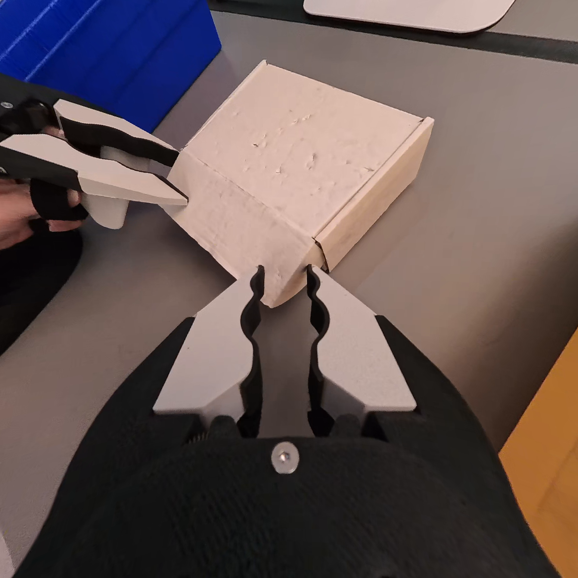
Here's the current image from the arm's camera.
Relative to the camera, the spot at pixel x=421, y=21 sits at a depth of 24.4 centimetres.
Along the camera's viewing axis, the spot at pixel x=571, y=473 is 8.7 centimetres out.
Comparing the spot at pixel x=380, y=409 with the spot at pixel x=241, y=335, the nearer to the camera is the spot at pixel x=380, y=409.
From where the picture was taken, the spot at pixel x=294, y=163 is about 16.3 centimetres away.
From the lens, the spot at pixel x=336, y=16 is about 28.0 centimetres away.
